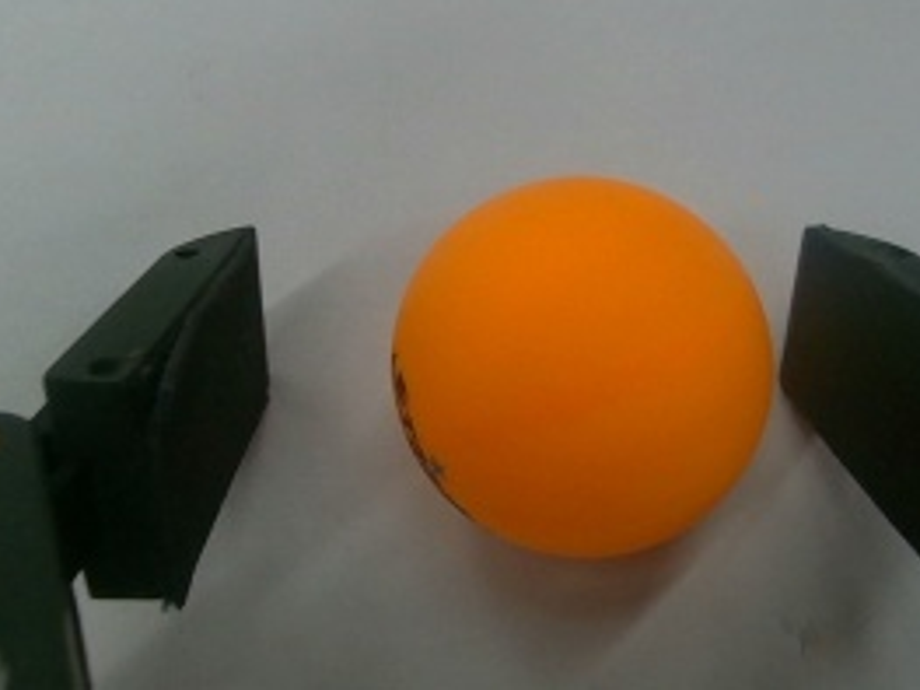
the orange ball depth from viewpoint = 69 mm
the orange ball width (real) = 37 mm
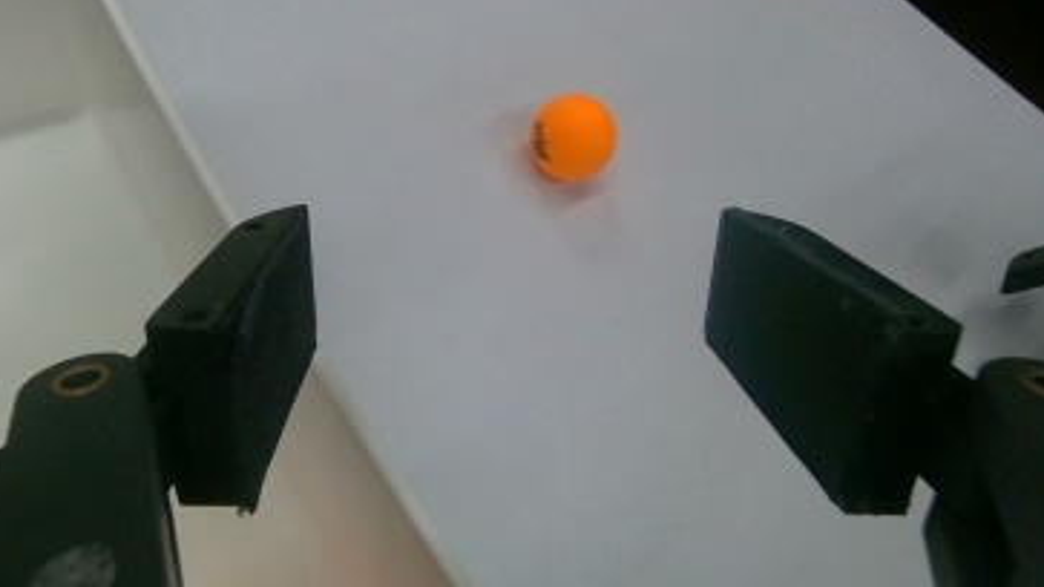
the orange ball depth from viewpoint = 281 mm
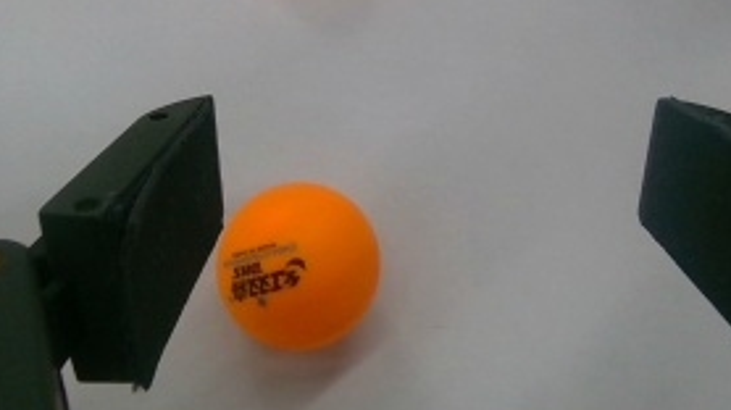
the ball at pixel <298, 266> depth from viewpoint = 123 mm
